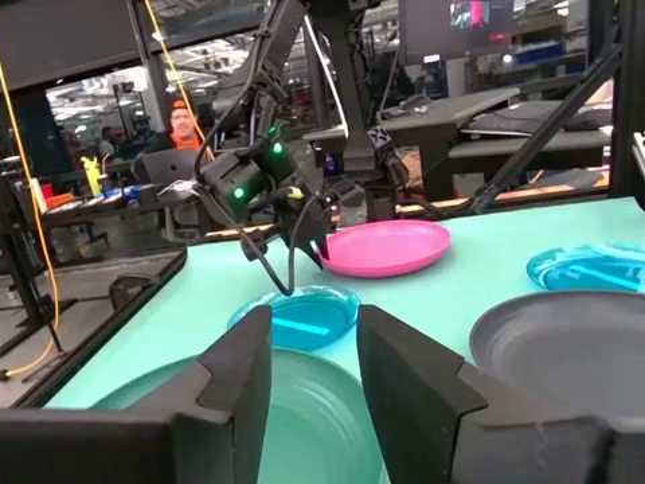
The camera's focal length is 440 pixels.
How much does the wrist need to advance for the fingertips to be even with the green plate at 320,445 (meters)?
roughly 0.14 meters
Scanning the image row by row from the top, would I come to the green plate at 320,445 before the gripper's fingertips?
no
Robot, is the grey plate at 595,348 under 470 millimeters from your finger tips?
yes
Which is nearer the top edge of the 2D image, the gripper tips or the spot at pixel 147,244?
the spot at pixel 147,244
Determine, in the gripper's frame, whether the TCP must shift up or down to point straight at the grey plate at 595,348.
down
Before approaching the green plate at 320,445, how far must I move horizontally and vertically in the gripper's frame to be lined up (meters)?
0.02 meters right, 0.18 meters down
